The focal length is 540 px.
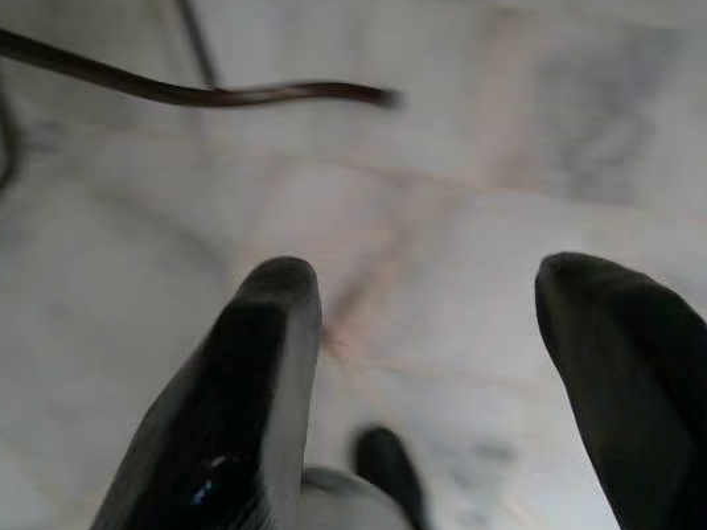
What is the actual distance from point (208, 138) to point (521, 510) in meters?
0.622

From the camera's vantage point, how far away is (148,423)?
6.3cm

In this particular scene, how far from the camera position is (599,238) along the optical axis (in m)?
0.638

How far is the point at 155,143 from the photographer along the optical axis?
0.784 metres

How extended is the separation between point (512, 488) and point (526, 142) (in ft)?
1.405

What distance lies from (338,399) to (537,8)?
0.600 m

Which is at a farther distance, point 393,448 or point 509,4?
point 509,4

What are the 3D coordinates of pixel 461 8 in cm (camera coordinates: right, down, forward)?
(15.6, -36.8, 75.2)

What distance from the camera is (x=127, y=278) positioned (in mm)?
765

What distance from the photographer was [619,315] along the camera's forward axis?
0.069 m

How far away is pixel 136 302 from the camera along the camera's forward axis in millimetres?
757

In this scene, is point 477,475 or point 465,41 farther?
point 465,41

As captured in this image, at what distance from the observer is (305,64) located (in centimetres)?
76.9

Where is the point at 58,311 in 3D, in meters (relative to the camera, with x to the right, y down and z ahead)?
(-0.418, 0.065, 0.775)

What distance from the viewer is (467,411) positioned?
60.3 cm

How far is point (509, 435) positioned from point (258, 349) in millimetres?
584

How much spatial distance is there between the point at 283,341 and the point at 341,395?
58.4 cm

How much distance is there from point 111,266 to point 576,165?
65.4 centimetres

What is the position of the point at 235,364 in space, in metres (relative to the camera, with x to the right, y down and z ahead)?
(-0.014, 0.011, 0.063)

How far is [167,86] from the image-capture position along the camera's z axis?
56.6 cm

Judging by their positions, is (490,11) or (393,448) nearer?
(393,448)
